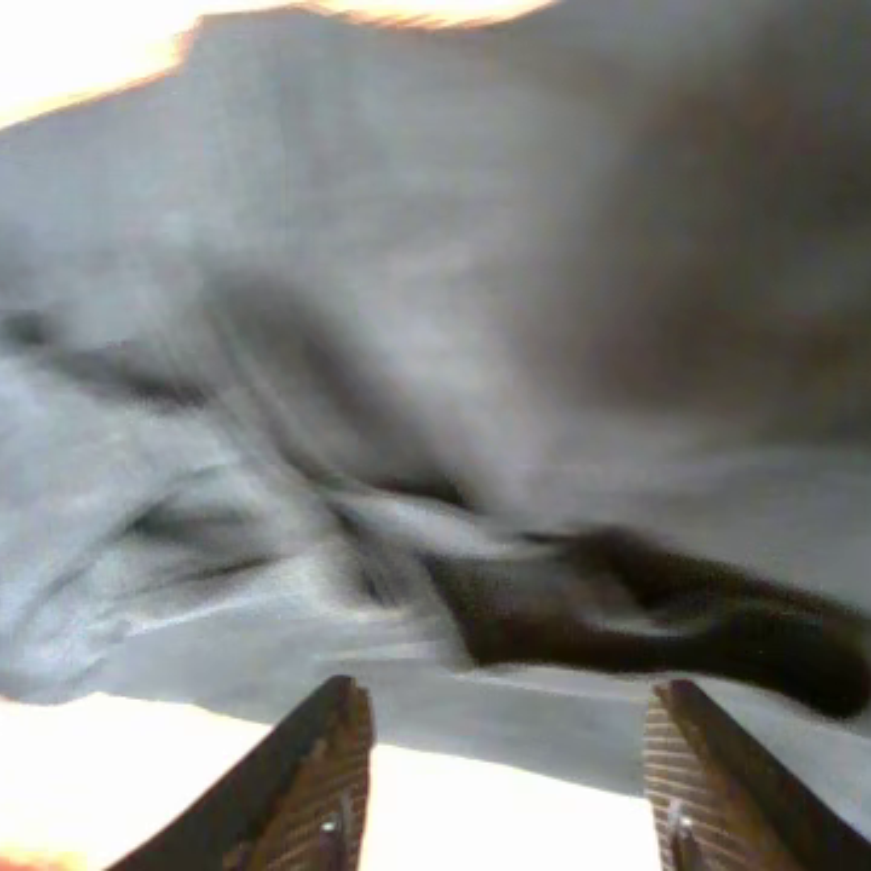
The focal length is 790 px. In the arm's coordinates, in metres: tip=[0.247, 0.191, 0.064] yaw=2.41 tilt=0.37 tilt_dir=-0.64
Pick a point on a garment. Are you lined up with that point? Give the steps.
Garment: pixel (683, 274)
Spot straight below the gripper: (640, 454)
Error right in the picture ≈ 0.004 m
Error up in the picture ≈ 0.037 m
Picture right, in the arm's axes = (cos(yaw), sin(yaw)) = (cos(2.41), sin(2.41)) = (-0.744, 0.668)
Picture up, in the arm's axes = (-sin(yaw), cos(yaw)) = (-0.668, -0.744)
Move = error right * picture right + error up * picture up = 0.004 * (-0.744, 0.668) + 0.037 * (-0.668, -0.744) = (-0.028, -0.025) m
Target = tip + move = (0.247, 0.191) + (-0.028, -0.025) = (0.219, 0.166) m
Distance to move = sqrt((-0.028)^2 + (-0.025)^2) = 0.038 m
Lined up (within 0.02 m)? 0.038 >= 0.02, so no
